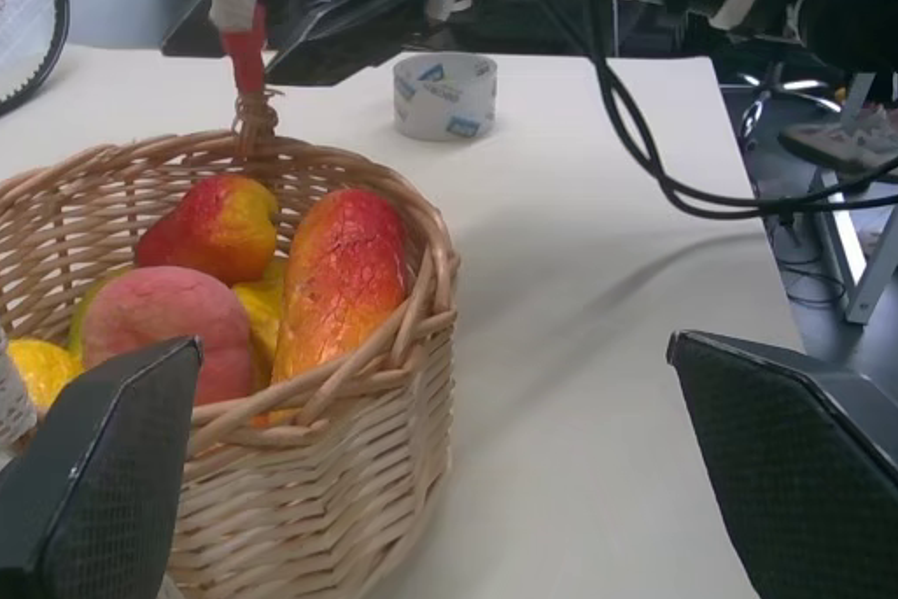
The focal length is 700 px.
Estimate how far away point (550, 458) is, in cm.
29.1
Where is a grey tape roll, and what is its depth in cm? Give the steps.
Pixel: (445, 93)
Edges: (394, 97), (496, 97)
Size in pixels = 496 - 394 = 102 px
Physical size: about 8.2 cm
Distance = focal length * physical size / size in pixels = 700 * 8.2 / 102 = 56.3 cm
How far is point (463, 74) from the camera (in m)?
0.547
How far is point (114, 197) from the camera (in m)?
0.313
